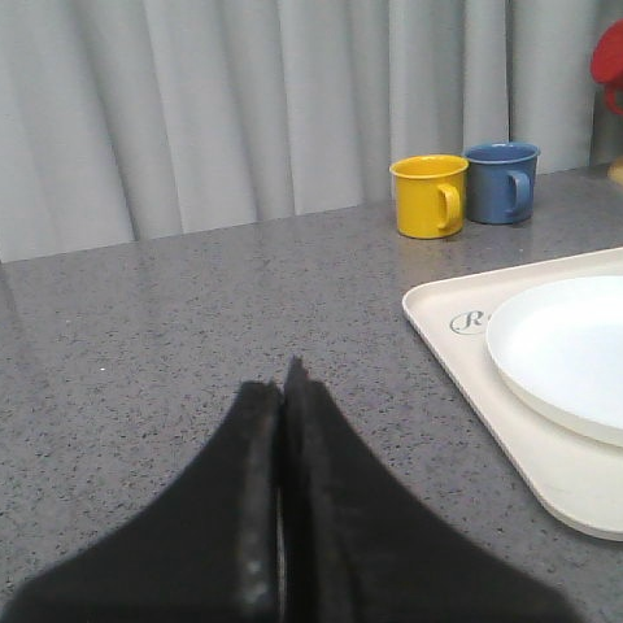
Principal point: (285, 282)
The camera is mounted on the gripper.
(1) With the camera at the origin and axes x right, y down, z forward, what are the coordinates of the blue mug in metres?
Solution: (0.212, -0.112, 0.626)
